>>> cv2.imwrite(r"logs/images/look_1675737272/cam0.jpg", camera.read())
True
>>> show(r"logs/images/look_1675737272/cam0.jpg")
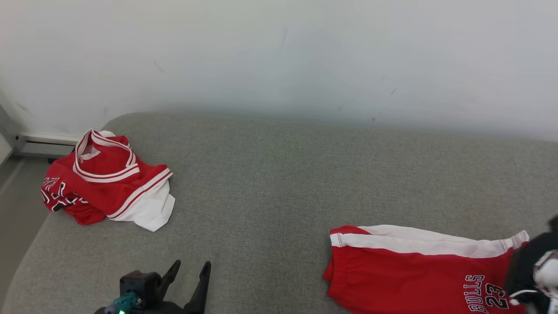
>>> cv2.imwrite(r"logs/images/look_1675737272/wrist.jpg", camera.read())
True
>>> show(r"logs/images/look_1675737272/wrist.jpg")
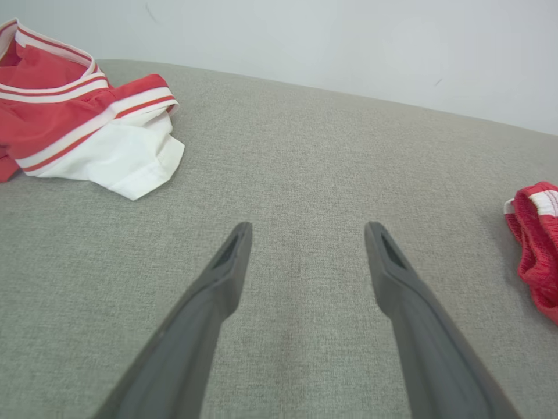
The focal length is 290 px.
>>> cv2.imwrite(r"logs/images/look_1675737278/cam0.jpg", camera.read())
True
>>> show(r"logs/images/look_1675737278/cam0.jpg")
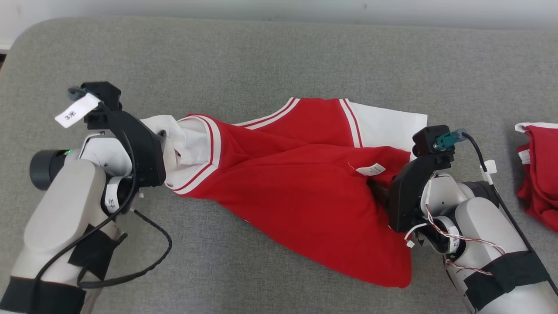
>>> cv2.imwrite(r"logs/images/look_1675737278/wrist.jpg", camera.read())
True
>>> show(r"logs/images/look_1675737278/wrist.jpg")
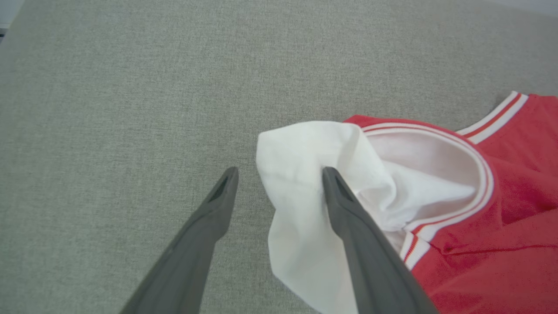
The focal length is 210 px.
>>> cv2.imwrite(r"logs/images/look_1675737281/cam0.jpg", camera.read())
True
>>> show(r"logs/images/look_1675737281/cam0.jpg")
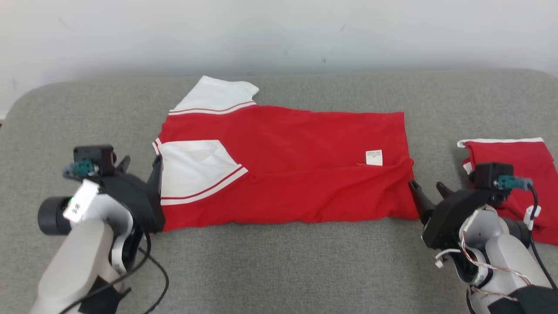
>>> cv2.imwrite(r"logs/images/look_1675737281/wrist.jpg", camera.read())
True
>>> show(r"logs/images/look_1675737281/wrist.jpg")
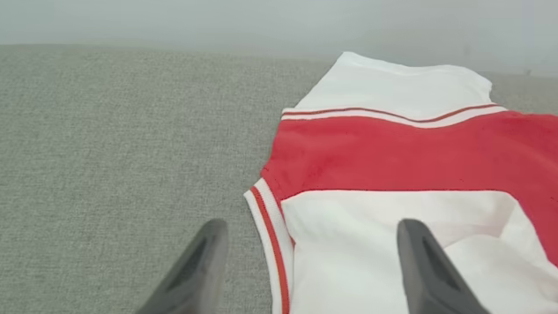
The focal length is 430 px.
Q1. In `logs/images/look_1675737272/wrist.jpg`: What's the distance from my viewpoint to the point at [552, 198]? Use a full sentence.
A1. The depth at the point at [552, 198] is 19.6 centimetres.

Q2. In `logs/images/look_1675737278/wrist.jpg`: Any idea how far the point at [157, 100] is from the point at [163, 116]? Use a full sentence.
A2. From the point at [157, 100] to the point at [163, 116] it is 1.5 centimetres.

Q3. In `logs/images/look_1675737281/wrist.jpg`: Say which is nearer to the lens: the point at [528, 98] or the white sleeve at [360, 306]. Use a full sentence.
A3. Of the point at [528, 98] and the white sleeve at [360, 306], nearest the camera position is the white sleeve at [360, 306].

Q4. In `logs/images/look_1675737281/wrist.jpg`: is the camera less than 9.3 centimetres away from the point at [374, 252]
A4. No

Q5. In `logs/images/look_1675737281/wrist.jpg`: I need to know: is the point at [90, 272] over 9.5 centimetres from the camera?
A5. Yes

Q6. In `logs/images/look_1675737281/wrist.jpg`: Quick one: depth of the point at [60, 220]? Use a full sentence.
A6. The camera is separated from the point at [60, 220] by 21.8 centimetres.

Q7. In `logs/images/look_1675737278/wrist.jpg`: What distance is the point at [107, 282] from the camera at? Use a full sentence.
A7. Relative to the camera, the point at [107, 282] sits at a depth of 12.8 centimetres.

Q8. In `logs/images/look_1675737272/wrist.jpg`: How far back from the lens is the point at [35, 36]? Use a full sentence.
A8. Measured from the camera, the point at [35, 36] is 27.9 centimetres away.

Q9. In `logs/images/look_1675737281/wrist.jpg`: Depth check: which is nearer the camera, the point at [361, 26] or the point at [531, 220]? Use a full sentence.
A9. In the depth comparison of the point at [361, 26] and the point at [531, 220], the closer one is the point at [531, 220].

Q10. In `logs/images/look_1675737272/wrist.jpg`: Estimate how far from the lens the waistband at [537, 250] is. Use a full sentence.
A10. Along the camera's viewing axis, the waistband at [537, 250] is 19.4 centimetres out.

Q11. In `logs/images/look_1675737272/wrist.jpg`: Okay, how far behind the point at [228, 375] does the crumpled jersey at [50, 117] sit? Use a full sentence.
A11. The crumpled jersey at [50, 117] is more remote from the camera than the point at [228, 375] by 6.1 centimetres.

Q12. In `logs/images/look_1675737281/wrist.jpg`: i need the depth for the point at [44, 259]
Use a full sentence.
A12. From where the picture was taken, the point at [44, 259] is about 20.3 centimetres away.

